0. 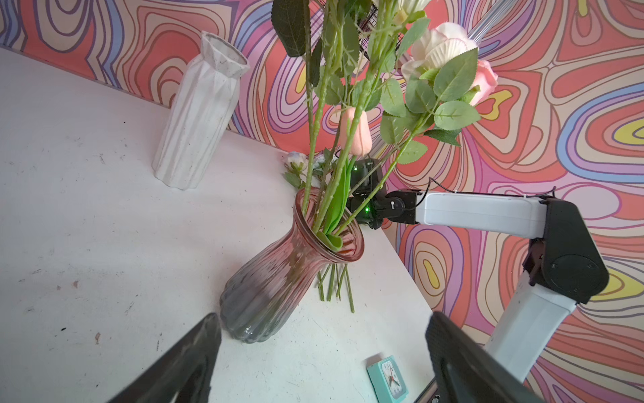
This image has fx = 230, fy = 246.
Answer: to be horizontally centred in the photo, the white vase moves right.
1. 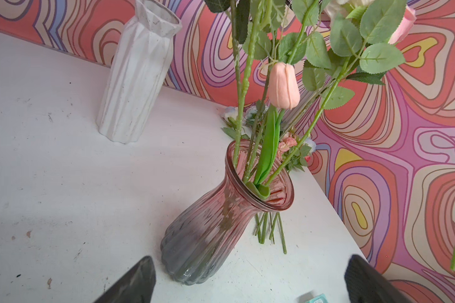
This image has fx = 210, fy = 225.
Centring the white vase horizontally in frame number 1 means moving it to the right.
